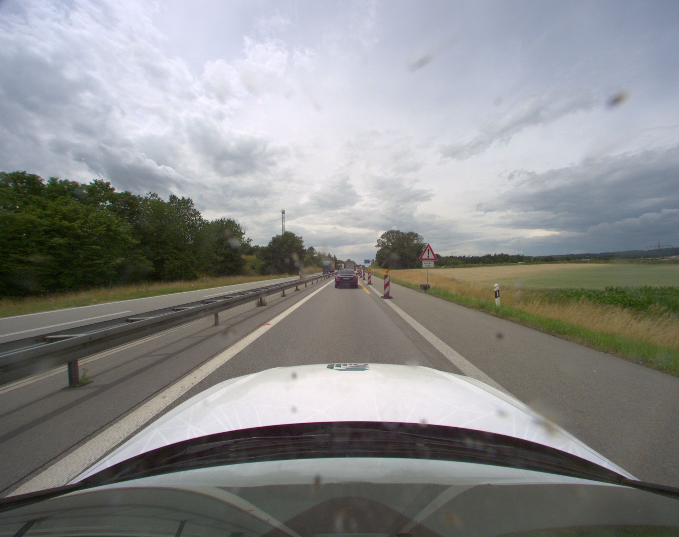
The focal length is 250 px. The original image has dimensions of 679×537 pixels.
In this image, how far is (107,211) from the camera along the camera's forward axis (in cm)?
3390

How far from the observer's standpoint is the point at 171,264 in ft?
137

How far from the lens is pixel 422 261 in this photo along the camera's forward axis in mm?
15621

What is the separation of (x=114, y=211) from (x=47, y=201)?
790 cm

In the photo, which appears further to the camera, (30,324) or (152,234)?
(152,234)

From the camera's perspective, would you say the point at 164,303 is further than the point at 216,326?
Yes

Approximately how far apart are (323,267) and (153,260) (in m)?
45.7

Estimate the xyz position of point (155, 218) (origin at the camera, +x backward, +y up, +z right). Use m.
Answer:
(-44.42, 8.34, -33.00)

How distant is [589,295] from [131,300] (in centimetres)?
3366

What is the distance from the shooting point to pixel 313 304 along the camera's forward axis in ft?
36.2

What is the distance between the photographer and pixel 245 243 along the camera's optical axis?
224 ft

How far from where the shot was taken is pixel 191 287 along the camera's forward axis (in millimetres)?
27873

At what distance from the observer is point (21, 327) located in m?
8.42

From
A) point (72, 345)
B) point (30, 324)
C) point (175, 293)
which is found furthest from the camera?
point (175, 293)

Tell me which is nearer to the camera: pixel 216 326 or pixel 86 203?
pixel 216 326

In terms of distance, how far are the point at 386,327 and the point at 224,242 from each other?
62.7m

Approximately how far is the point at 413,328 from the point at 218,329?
16.9ft

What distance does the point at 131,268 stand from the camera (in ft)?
111

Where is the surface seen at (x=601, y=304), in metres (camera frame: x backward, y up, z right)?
(-17.45, -2.51, 17.67)

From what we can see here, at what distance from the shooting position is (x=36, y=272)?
24.2 meters

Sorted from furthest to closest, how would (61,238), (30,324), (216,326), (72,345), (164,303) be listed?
(61,238), (164,303), (30,324), (216,326), (72,345)

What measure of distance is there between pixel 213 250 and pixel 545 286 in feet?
182

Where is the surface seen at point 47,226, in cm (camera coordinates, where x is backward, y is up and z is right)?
(-2747, 426, -3210)
